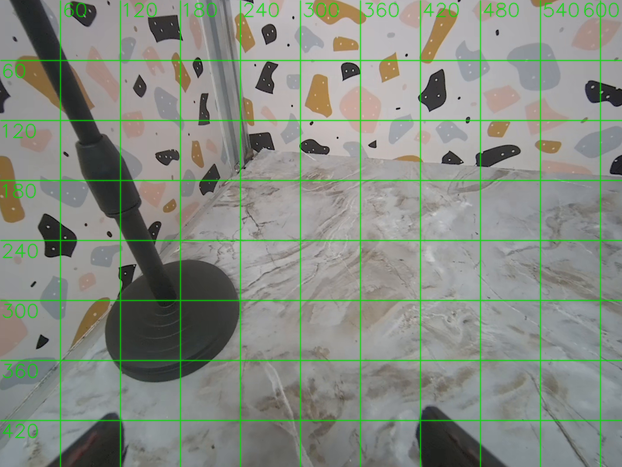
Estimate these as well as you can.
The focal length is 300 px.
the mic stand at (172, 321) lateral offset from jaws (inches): 3.1 left
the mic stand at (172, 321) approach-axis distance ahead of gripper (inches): 5.2
